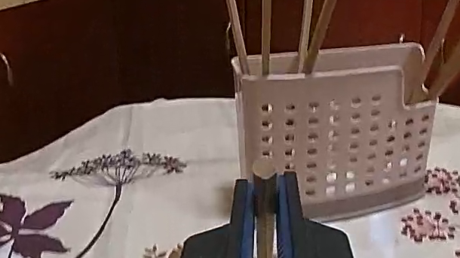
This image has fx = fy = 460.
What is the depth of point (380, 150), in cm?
40.3
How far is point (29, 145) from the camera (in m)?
0.855
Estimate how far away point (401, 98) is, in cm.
38.9
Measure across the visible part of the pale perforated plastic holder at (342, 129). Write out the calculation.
Real size ≈ 15.7 cm
Opposite edges: (331, 49), (344, 216)
Size in the image = √((344 − 331)² + (216 − 49)²) = 168 px
